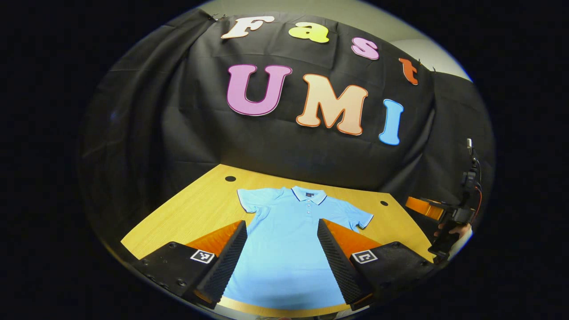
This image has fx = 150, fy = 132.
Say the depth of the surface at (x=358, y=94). Around 54.6 cm.
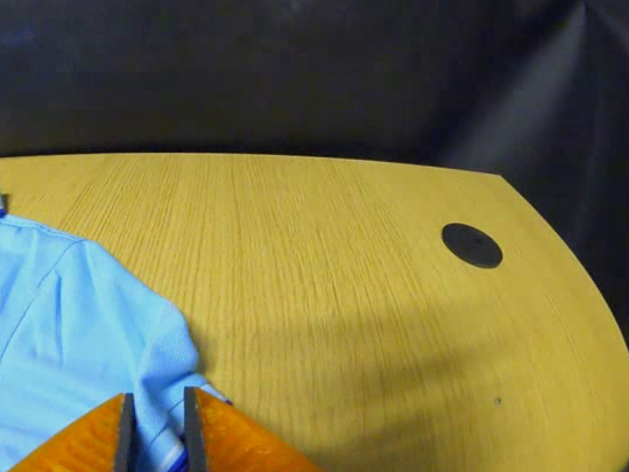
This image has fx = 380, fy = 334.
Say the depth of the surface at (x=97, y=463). Around 7.5 cm.
